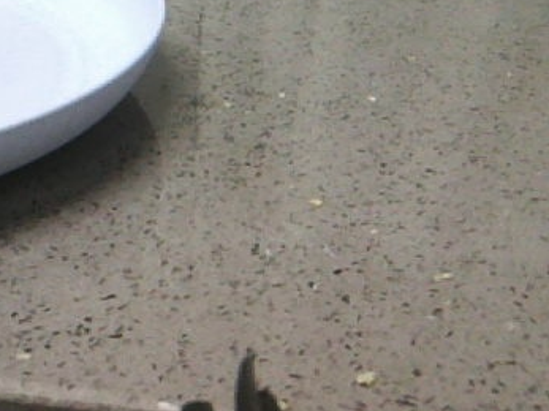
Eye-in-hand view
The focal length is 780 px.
depth of pixel (415, 304) - 205 mm
depth reading for pixel (132, 117) - 272 mm
line length pixel (325, 291) to pixel (458, 198) - 68 mm
d(pixel (75, 220), pixel (132, 117)) - 64 mm
excess range of pixel (458, 198) relative to pixel (325, 291) - 45 mm
